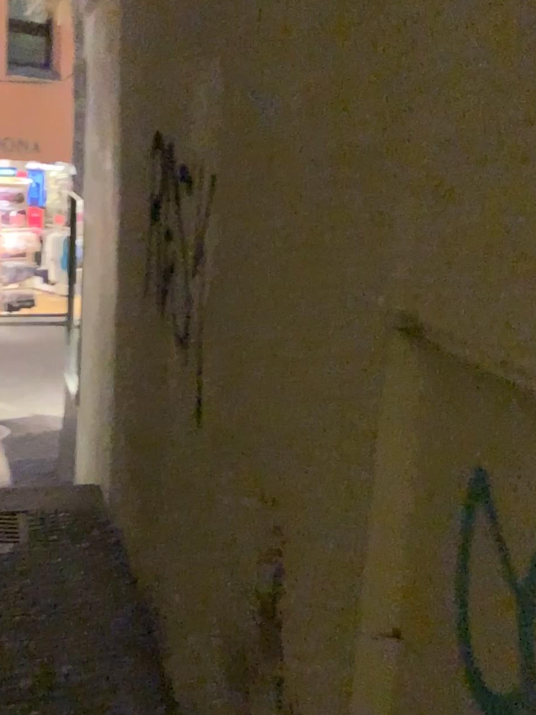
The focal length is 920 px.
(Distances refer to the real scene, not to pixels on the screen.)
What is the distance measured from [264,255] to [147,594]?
79.9 inches

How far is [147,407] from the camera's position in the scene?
3.35 metres

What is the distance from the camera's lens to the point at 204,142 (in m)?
2.44

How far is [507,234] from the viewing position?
1044mm

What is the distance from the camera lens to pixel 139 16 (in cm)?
344

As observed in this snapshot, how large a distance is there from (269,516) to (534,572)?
886 mm

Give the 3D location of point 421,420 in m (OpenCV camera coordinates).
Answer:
(0.22, 0.09, 1.36)

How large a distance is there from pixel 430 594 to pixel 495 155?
656 mm

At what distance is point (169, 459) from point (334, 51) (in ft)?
5.59

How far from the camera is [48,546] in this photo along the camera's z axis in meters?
4.14

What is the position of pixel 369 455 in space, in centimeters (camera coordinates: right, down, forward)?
(16, 15, 147)

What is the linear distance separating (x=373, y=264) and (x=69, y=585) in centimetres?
279

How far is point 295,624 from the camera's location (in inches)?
66.8

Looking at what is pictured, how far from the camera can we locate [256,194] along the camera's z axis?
77.3 inches

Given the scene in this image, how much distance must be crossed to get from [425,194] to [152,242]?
82.2 inches

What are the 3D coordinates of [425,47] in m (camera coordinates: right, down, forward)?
(0.20, -0.40, 1.20)

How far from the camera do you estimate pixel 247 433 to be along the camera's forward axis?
205 cm

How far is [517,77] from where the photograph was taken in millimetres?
1020
